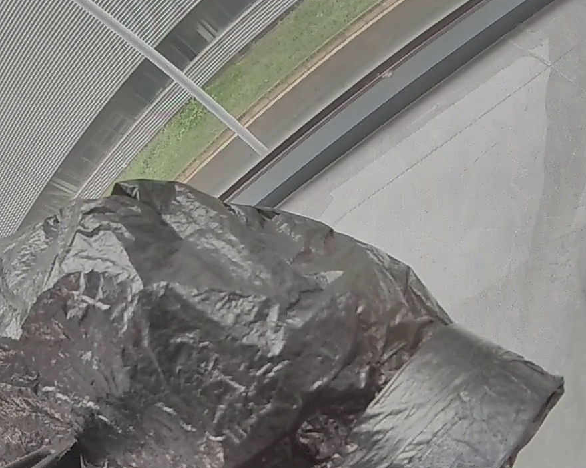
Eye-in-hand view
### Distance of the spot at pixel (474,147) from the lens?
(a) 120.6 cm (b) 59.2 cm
b

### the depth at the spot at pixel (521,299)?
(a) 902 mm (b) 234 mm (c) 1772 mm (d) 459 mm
d

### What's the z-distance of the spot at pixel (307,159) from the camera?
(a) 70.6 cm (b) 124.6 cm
a

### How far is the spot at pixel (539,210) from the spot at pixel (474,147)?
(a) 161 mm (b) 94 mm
a

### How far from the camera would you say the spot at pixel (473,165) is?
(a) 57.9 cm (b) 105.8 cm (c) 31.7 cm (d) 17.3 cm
a

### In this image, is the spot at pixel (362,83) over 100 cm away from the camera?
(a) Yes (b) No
b

